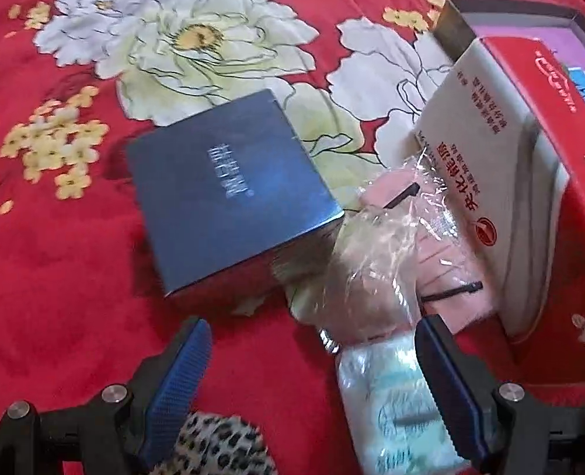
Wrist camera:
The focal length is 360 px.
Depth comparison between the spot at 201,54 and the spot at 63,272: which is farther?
spot at 201,54
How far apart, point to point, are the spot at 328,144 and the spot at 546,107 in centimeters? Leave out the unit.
12.5
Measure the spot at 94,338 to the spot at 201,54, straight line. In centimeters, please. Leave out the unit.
19.9
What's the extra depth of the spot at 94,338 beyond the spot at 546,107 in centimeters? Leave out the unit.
4.7
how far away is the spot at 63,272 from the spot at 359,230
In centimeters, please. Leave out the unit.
16.8
